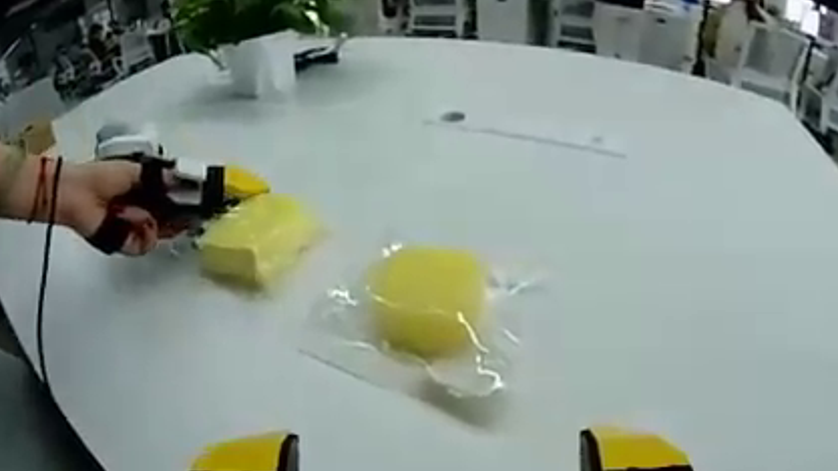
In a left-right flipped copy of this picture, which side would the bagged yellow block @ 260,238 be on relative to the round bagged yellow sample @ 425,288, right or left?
right
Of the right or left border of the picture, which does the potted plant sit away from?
right
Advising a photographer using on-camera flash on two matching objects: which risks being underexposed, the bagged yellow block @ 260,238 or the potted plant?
the potted plant
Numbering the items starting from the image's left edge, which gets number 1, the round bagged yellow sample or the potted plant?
the potted plant
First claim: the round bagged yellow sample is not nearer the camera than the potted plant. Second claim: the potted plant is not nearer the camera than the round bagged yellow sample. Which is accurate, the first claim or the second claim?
the second claim
